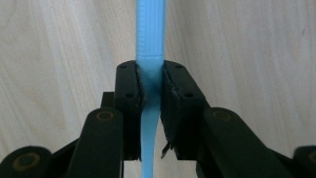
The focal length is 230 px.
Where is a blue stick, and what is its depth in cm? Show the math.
Location: (151, 4)
Edge pixels: (136, 63), (162, 63)
Size in pixels = 162 - 136 = 26 px
True size ≈ 1.0 cm
Depth = focal length · true size / size in pixels = 230 · 1.0 / 26 = 8.8 cm
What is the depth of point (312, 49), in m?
0.160
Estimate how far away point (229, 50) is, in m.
0.163
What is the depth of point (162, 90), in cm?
9.1
